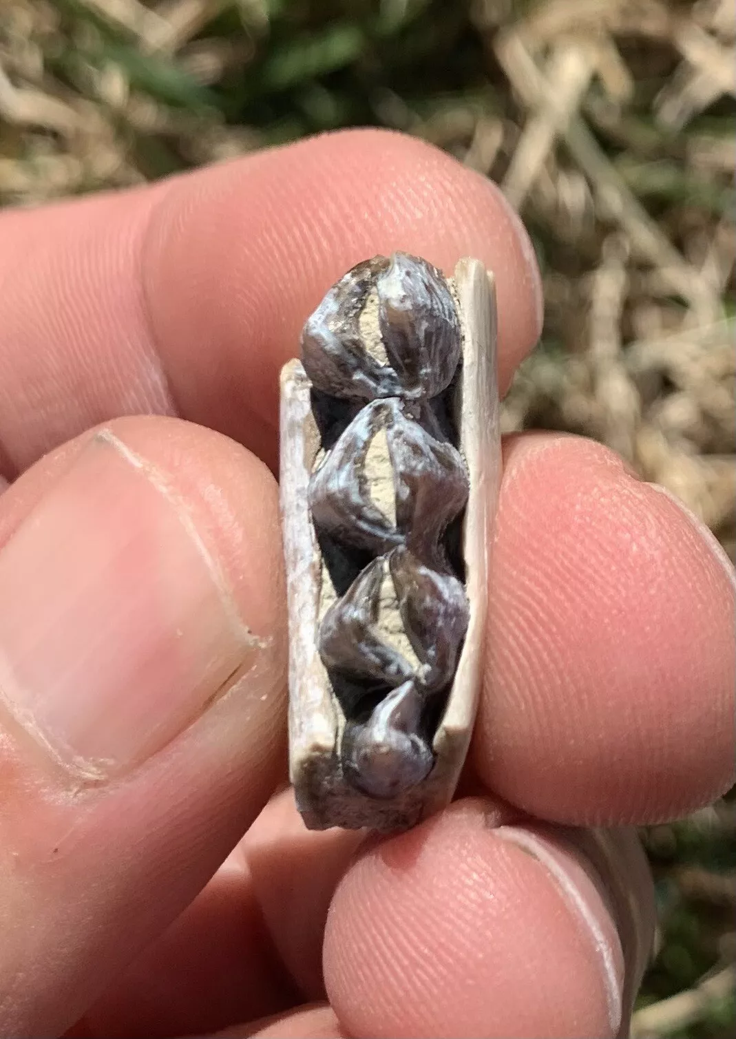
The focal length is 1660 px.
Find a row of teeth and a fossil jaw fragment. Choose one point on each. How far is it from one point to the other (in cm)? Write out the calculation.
Row of teeth: at (389, 507), depth ≈ 9.5 cm
Fossil jaw fragment: at (389, 536), depth ≈ 9.5 cm
Gap in the image plane ≈ 0.2 cm
Depth gap = 9.5 - 9.5 = 0.0 cm
Total distance = sqrt(gap in the image plane^2 + depth gap^2) = sqrt(0.2^2 + 0.0^2) = 0.2 cm
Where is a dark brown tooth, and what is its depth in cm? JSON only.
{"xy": [352, 485], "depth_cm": 9.5}
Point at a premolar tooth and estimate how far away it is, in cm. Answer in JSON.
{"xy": [387, 746], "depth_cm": 9.2}
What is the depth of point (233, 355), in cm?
12.1
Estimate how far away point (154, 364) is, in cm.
13.0
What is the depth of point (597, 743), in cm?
10.2
